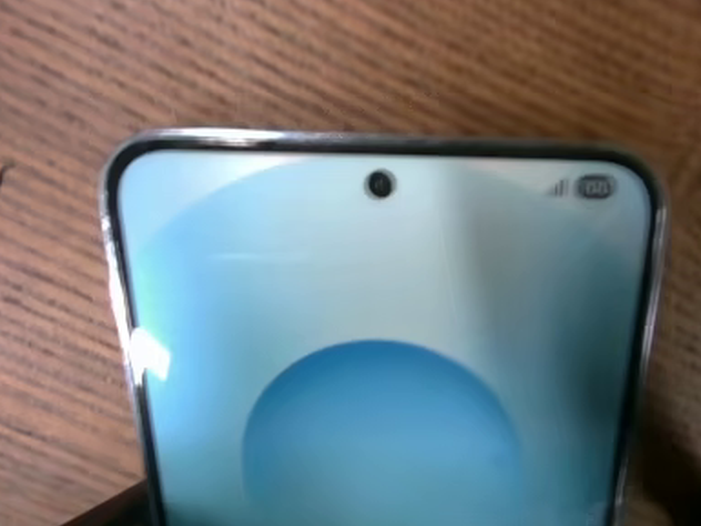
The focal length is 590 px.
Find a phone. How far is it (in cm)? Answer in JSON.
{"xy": [385, 292], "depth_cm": 7.9}
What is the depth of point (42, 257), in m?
0.085
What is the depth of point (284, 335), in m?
0.080
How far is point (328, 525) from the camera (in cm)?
8.7
